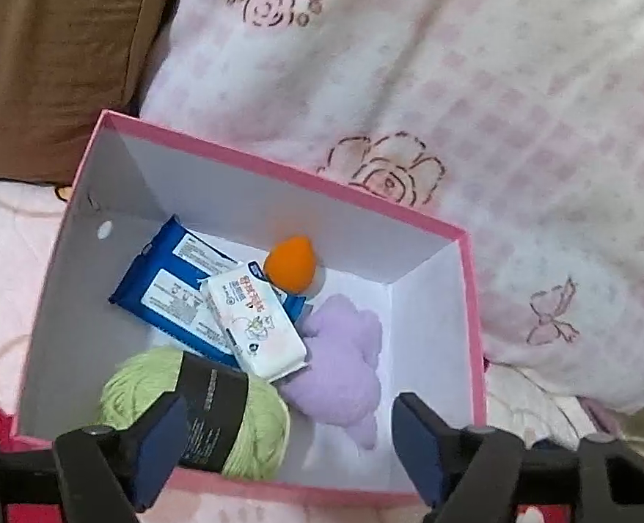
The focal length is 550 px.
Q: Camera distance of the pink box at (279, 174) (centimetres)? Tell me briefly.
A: 36.4 cm from the camera.
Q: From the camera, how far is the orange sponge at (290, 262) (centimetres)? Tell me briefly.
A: Roughly 41.1 cm.
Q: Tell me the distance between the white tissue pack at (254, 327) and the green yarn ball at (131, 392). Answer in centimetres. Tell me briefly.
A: approx 10.3 cm
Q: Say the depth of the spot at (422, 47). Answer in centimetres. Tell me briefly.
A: 35.4 cm.
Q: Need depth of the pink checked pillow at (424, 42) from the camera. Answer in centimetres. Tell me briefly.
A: Roughly 35.3 cm from the viewpoint.
